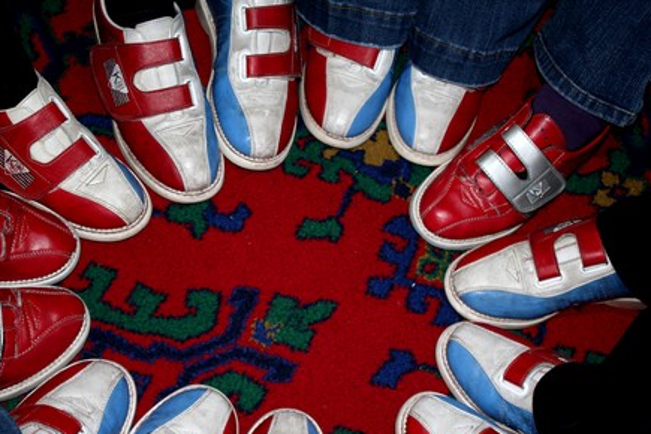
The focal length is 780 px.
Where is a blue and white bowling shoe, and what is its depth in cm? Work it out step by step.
Position in the image: (535, 276)
Endpoints: (446, 289), (612, 265)
Apparent size = √((612 − 446)² + (289 − 265)²) = 168 px
True size ≈ 18.0 cm
Distance from the camera = focal length × true size ÷ apparent size = 780 × 18.0 ÷ 168 = 83.6 cm
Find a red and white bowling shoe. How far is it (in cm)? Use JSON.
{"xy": [51, 160], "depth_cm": 80.6}
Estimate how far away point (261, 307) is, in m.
0.866
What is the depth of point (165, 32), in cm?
82.2
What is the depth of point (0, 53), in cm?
74.3
